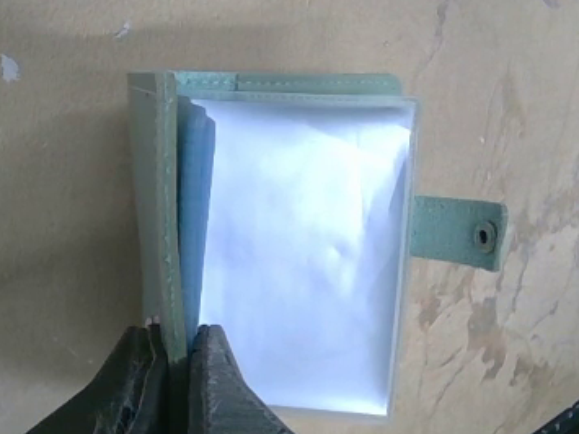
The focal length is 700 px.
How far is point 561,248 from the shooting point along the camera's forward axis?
0.401 meters

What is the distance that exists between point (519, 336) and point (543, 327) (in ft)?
0.081

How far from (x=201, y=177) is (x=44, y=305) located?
73mm

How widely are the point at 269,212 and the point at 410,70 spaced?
13.5cm

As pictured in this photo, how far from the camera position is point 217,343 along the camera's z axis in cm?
12.6

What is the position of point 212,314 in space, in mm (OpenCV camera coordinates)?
(-20, 25, 182)

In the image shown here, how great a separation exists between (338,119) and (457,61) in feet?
0.483

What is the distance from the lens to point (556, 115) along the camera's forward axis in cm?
37.5

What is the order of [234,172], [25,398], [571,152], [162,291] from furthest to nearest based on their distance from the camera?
[571,152]
[25,398]
[234,172]
[162,291]

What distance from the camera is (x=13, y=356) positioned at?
194 mm

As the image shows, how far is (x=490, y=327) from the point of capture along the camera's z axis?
364mm

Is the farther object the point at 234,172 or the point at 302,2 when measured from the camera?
the point at 302,2

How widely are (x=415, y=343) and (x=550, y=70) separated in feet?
0.509

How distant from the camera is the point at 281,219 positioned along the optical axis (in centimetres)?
18.6

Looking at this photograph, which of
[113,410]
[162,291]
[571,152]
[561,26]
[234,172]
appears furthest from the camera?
[571,152]

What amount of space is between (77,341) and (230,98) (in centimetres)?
8.9

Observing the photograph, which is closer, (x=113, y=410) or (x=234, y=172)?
(x=113, y=410)

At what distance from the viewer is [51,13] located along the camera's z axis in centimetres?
18.8

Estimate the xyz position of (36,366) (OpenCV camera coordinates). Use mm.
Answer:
(-75, 44, 199)

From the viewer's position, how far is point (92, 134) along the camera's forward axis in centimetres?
20.1

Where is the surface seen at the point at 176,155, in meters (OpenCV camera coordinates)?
(-0.023, -0.013, 0.143)

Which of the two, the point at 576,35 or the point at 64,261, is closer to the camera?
the point at 64,261

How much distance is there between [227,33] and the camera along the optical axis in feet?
0.749
